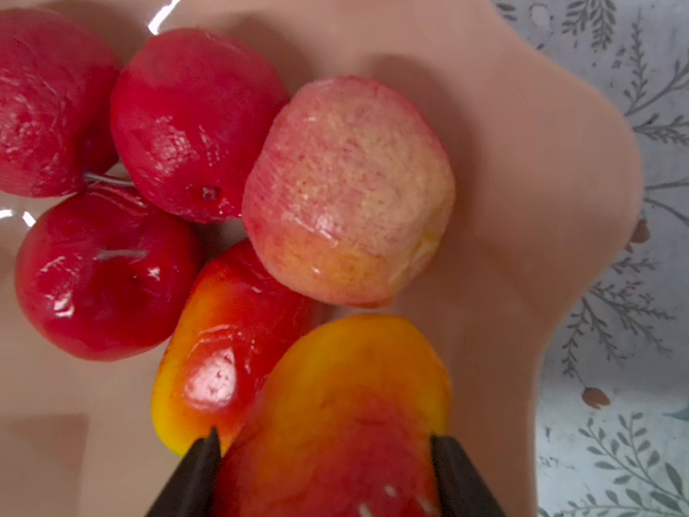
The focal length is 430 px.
Q: Find: distance between gripper tips and the red apple at <198, 98>. Answer in a sentence.
A: From the end effector fingertips to the red apple at <198, 98> it is 3.8 inches.
